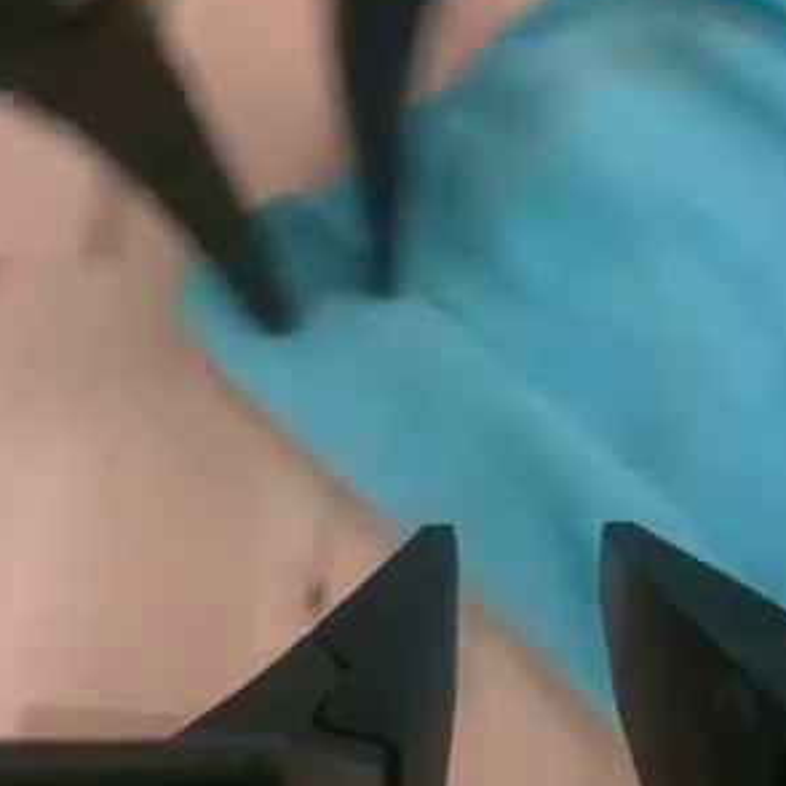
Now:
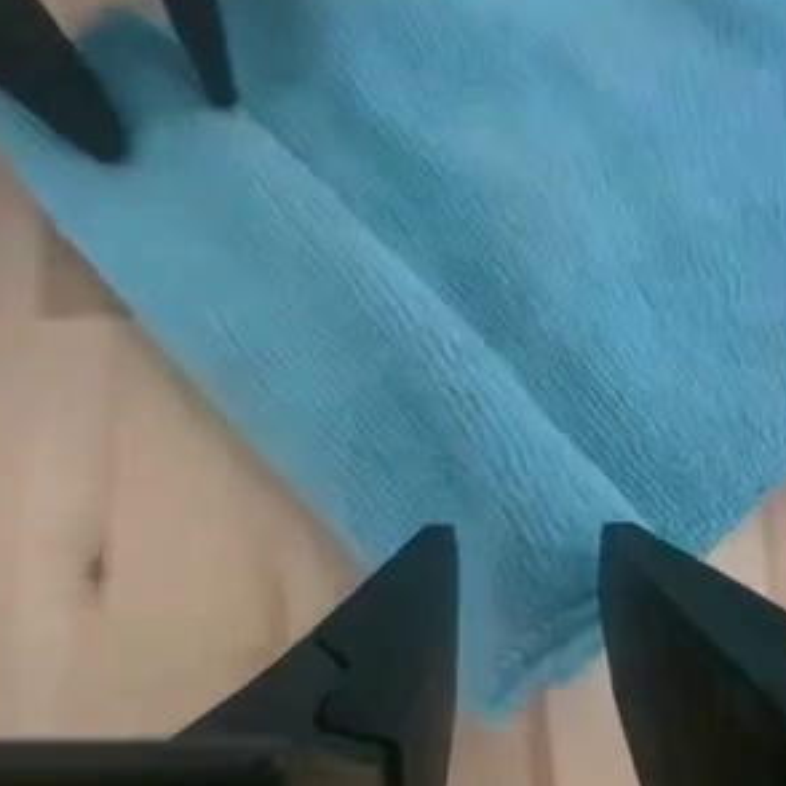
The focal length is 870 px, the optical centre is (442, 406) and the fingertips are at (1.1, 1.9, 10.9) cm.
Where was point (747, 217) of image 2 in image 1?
out of view
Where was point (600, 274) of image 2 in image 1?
[737, 400]
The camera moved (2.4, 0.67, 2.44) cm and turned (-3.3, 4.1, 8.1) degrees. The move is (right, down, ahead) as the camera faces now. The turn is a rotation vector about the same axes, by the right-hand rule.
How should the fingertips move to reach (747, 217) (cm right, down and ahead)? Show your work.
In image 1: out of view, so can't triangulate
Depth ≈ 17.0 cm
Right of the camera = (x - centre x) * depth / focal length = (747 - 442) * 17.0 / 870 = 6.0 cm
Down from the camera = (y - centre y) * depth / focal length = (217 - 406) * 17.0 / 870 = -3.7 cm
Offset = (right, down, depth) - fingertips = (6.0, -3.7, 17.0) - (1.1, 1.9, 10.9) = (4.9, -5.6, 6.1) cm
Would closing now pinch that exact spot? no
